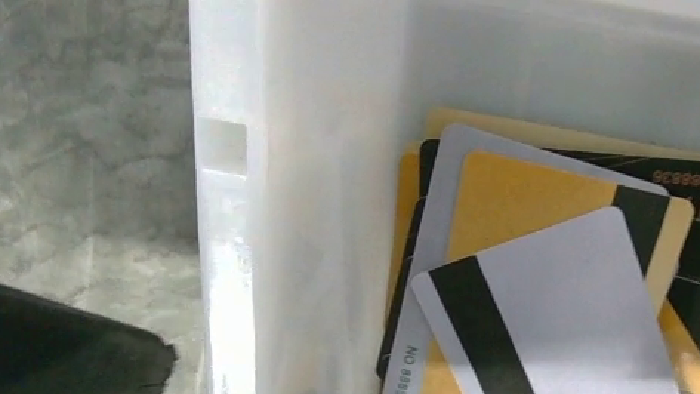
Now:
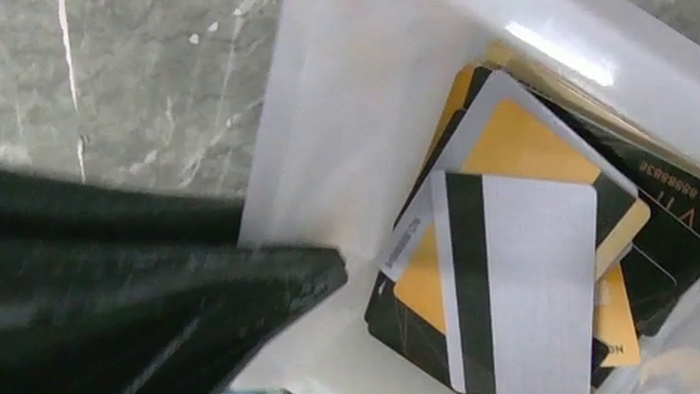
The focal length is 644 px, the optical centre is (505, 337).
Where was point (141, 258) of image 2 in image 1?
moved
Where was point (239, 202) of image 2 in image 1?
moved
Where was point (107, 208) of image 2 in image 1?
moved
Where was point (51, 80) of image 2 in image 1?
out of view
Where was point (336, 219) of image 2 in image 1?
moved
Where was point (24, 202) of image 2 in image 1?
moved
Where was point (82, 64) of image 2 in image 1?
out of view
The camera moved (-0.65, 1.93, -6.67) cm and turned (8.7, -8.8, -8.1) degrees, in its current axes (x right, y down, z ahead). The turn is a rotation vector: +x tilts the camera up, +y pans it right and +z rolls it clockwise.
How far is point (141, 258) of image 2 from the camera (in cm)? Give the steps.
In image 1: it moved, so can't triangulate
Estimated depth ≈ 12.9 cm
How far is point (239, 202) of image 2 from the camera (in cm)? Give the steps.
In image 1: it moved, so can't triangulate
Estimated depth ≈ 15.9 cm
